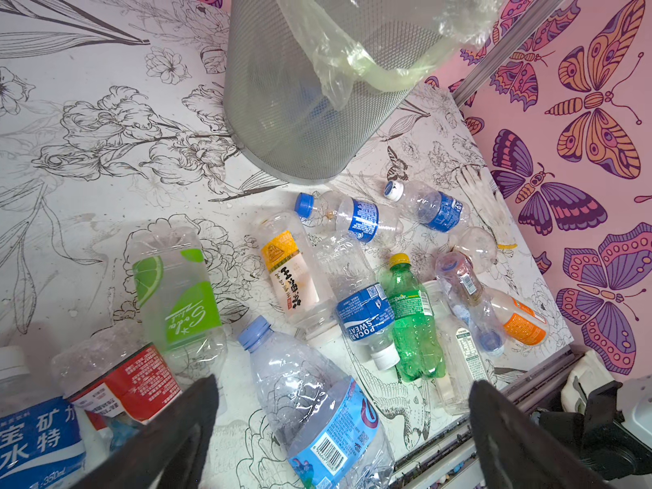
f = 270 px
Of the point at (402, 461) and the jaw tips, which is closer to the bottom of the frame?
the point at (402, 461)
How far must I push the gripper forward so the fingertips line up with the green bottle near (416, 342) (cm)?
18.8 centimetres
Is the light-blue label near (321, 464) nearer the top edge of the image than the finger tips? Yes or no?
no
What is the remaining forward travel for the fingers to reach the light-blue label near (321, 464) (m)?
0.077 metres
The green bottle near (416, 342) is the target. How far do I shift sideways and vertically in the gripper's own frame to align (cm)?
right: 8.9 centimetres, down: 17.3 centimetres
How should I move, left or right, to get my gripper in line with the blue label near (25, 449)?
left
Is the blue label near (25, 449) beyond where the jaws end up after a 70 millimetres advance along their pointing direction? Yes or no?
no
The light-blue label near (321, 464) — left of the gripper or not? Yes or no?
yes
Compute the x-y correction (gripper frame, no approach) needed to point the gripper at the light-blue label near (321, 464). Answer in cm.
left: 2.2 centimetres, down: 20.2 centimetres
